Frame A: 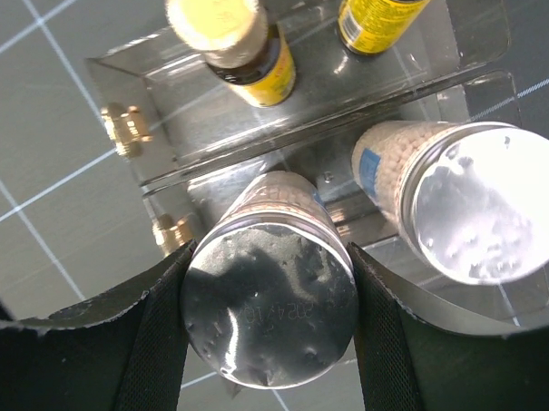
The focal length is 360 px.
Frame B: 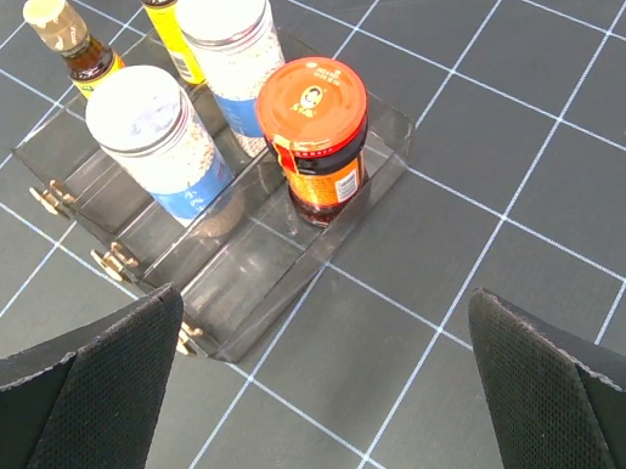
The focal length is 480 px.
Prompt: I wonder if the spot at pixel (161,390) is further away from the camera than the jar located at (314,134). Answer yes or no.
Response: No.

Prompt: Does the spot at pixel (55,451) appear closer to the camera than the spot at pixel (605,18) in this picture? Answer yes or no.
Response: Yes.

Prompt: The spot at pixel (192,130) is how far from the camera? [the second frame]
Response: 29.4 cm.

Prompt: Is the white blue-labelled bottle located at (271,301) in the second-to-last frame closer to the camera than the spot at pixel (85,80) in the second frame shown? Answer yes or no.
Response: Yes.

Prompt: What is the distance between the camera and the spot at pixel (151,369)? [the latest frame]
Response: 12.7 cm.

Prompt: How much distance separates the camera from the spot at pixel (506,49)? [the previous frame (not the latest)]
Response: 24.1 cm.

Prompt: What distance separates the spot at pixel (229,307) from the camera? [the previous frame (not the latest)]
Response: 11.6 cm.

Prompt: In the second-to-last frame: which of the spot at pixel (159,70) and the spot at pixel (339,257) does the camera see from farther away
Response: The spot at pixel (159,70).

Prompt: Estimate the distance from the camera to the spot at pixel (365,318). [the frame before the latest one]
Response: 11.3 cm.

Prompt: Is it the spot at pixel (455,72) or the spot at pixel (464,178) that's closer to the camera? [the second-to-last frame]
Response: The spot at pixel (464,178).

